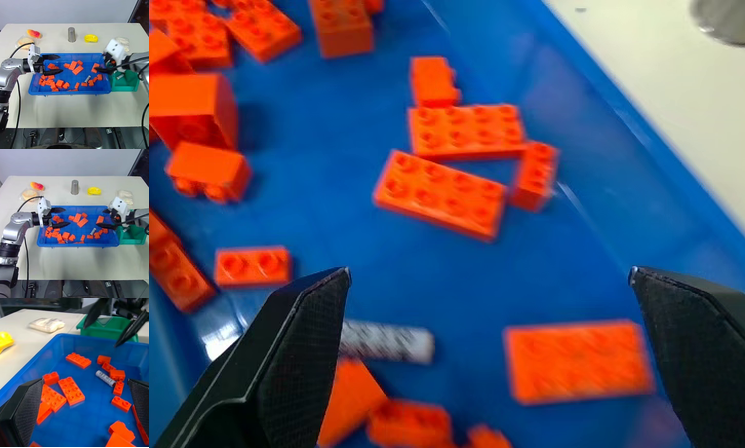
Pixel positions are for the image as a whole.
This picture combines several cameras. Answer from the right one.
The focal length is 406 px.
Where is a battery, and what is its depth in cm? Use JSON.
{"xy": [383, 341], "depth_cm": 16.9}
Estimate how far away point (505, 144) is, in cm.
21.8
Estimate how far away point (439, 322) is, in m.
0.181
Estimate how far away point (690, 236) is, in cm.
17.5
